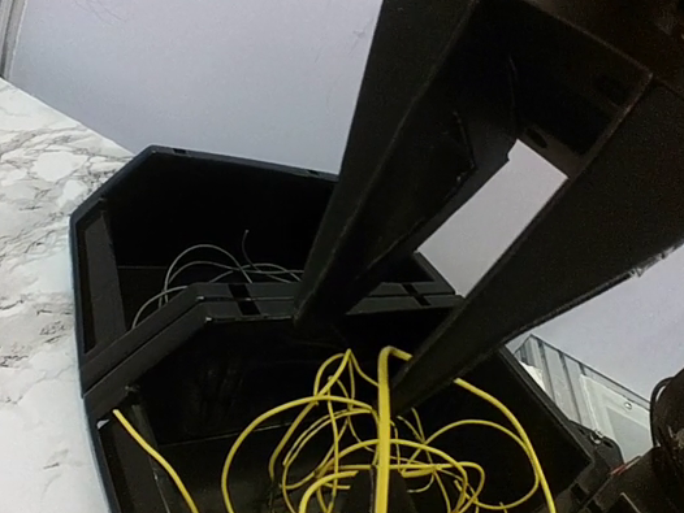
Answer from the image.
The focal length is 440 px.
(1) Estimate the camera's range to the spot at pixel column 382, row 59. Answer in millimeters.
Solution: Roughly 76 mm.
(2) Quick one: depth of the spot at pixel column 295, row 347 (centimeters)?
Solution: It's about 16.7 cm away.
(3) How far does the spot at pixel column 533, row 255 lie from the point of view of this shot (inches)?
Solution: Depth: 2.5 in.
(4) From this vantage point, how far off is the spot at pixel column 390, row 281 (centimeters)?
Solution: Approximately 24.6 cm.
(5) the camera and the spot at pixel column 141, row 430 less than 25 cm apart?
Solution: Yes
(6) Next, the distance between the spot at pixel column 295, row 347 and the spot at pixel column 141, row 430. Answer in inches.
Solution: Around 2.6 in.
